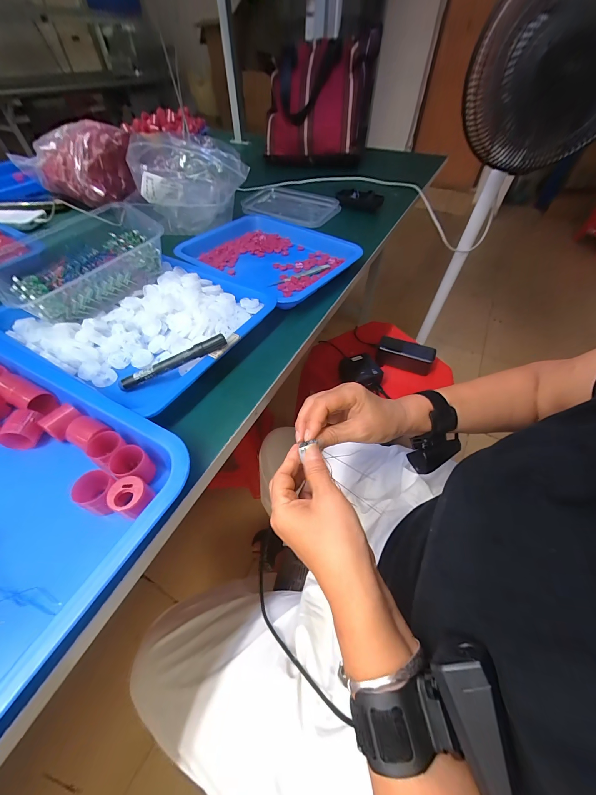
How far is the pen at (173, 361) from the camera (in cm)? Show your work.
Opposite edges: (121, 386), (225, 338)
True span across the line of sight ≈ 13.3 cm
Span in pixels = √((225 - 121)² + (386 - 338)²) = 115 px
Focal length ≈ 290 px
Distance from the camera = focal length × true span / span in pixels = 290 × 13.3 / 115 = 33.5 cm
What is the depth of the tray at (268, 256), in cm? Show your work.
Opposite edges: (174, 252), (363, 252)
True span across the line of sight ≈ 33.6 cm
Span in pixels = 363 - 174 = 189 px
Distance from the camera = focal length × true span / span in pixels = 290 × 33.6 / 189 = 51.6 cm
